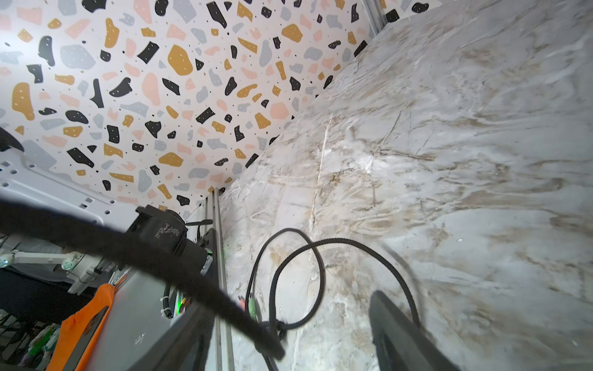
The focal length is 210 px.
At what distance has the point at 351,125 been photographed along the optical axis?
0.408 metres

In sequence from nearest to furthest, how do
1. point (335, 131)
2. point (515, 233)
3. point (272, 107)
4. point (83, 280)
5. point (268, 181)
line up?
point (515, 233), point (335, 131), point (268, 181), point (272, 107), point (83, 280)

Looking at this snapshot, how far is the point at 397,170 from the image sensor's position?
0.274 meters

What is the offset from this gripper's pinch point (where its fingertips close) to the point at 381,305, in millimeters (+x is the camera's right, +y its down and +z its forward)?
(37, -5, -11)

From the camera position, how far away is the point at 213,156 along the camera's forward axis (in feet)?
2.164

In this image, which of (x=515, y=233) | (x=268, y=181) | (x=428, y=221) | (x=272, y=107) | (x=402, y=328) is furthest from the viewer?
(x=272, y=107)

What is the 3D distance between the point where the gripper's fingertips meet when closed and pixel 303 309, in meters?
0.164

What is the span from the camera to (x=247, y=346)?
0.828 ft

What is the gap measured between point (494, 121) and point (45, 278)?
1.688 metres

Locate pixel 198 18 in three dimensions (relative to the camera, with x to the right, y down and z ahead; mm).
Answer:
(-241, -398, 536)

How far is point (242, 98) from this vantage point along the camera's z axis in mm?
630

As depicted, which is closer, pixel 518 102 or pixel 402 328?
pixel 402 328

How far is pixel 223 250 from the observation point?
422 mm

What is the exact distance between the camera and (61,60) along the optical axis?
0.480 m

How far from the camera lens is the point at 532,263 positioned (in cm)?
14.8

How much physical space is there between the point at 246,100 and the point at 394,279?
23.42 inches

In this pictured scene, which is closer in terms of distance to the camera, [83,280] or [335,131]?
[335,131]

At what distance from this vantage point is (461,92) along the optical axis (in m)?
0.286

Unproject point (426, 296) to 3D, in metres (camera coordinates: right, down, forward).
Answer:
(0.113, 0.088, 0.174)

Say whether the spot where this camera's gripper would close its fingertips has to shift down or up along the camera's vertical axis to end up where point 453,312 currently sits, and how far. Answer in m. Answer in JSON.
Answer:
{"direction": "down", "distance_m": 0.041}

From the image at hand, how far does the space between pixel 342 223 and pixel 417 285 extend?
10.9cm

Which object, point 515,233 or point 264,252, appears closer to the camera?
point 515,233

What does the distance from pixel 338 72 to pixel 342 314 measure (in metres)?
0.688

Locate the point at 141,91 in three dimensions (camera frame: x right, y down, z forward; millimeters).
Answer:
(-396, -226, 548)

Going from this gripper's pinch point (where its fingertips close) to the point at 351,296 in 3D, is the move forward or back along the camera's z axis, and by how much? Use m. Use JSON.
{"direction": "forward", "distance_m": 0.118}

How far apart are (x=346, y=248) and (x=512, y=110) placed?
22.9 centimetres

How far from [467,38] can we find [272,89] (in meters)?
0.468
